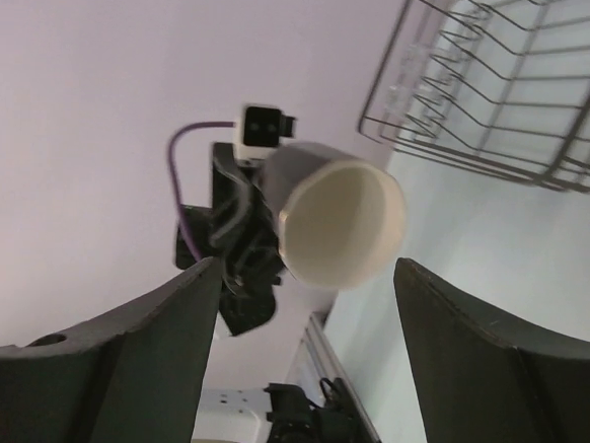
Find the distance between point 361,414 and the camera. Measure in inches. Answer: about 23.3 inches
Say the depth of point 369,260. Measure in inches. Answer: about 9.8 inches
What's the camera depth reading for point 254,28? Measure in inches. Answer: about 28.0 inches
